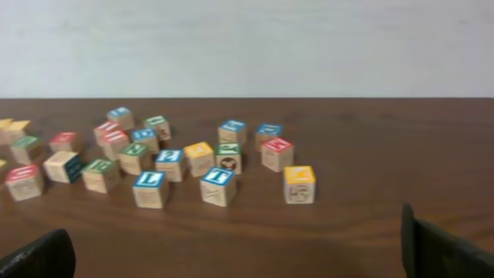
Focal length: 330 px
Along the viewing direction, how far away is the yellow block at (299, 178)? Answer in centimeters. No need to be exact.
approximately 36 centimeters
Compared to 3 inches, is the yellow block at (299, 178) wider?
no
